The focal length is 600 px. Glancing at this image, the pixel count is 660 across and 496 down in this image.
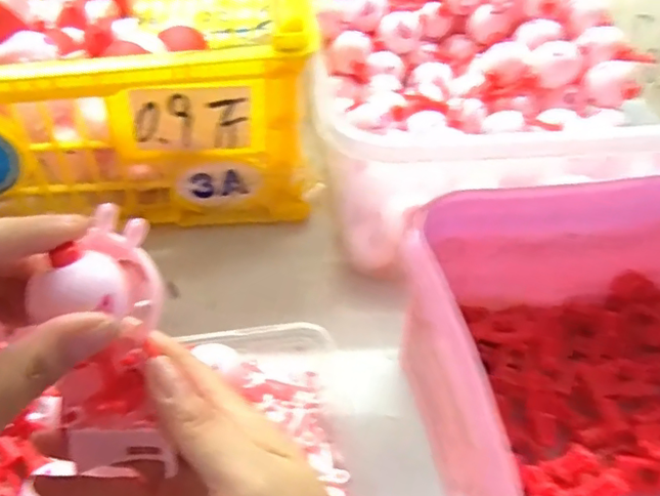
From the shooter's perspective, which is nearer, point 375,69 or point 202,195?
point 202,195

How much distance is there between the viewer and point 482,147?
31.8 cm

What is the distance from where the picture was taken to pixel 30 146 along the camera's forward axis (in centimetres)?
38.2

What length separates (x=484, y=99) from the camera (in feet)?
1.682

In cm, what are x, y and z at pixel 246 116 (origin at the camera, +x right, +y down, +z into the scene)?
(-5.7, -8.7, 39.1)

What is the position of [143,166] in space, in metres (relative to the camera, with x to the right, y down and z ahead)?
(-0.135, -0.059, 0.414)

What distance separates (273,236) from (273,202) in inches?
1.03

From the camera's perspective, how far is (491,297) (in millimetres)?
395

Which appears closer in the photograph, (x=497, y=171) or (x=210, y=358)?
(x=210, y=358)

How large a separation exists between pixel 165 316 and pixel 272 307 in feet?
0.251

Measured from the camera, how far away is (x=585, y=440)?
34.0 centimetres

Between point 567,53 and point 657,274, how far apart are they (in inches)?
7.73

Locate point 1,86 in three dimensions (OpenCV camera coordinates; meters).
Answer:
(-0.207, -0.102, 0.346)

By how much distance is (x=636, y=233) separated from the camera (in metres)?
0.356

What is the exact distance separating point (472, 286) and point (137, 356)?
229mm

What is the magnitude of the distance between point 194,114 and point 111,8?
294mm

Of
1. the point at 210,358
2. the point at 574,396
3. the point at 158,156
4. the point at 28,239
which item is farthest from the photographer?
the point at 158,156

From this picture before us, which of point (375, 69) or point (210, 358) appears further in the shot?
point (375, 69)

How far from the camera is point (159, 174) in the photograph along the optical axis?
42.0cm

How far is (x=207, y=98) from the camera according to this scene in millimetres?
378

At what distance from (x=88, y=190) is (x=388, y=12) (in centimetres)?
31.1

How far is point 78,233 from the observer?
19.9 cm

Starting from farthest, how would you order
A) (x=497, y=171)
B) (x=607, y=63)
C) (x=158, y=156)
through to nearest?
(x=607, y=63) → (x=497, y=171) → (x=158, y=156)
